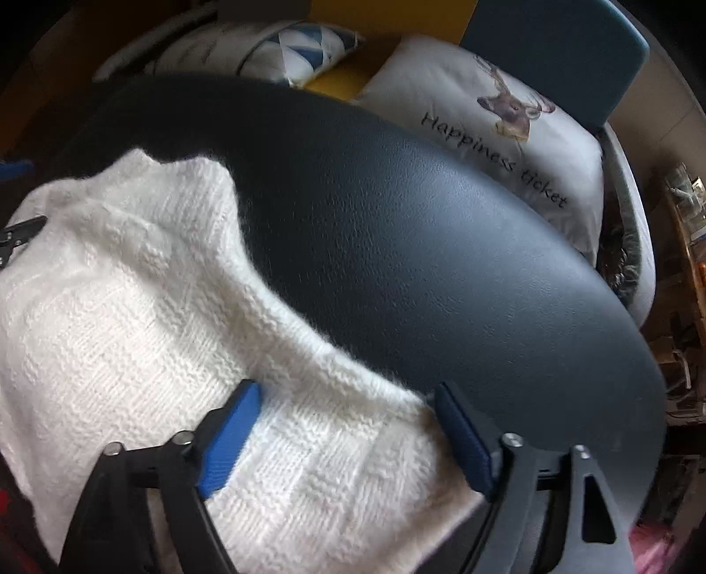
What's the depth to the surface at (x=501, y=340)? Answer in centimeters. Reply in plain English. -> The range from the camera to the surface at (x=501, y=340) is 14.6 centimeters.
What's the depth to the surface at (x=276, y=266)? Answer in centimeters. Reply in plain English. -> The range from the camera to the surface at (x=276, y=266) is 13.9 centimeters.
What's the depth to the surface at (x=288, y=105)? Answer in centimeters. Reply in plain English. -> The range from the camera to the surface at (x=288, y=105) is 17.1 centimeters.
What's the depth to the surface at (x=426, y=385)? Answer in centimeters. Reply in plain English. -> The range from the camera to the surface at (x=426, y=385) is 13.5 centimeters.
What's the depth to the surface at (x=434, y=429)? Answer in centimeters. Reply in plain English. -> The range from the camera to the surface at (x=434, y=429) is 10.2 centimeters.
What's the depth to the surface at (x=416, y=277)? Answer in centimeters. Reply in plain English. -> The range from the camera to the surface at (x=416, y=277) is 14.8 centimeters.
